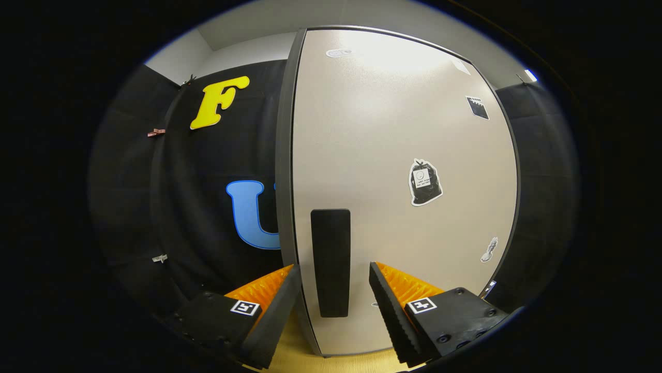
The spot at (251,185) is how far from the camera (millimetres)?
About 552 mm from the camera.
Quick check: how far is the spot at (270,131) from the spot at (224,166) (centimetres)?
Roughly 23 cm in a straight line.
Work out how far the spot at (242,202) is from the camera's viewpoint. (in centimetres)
Roughly 55 cm from the viewpoint.
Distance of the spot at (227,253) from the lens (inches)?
About 21 in from the camera.
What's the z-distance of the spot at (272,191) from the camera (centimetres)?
Close to 57 cm.
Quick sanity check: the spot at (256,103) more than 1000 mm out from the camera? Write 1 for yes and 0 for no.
0
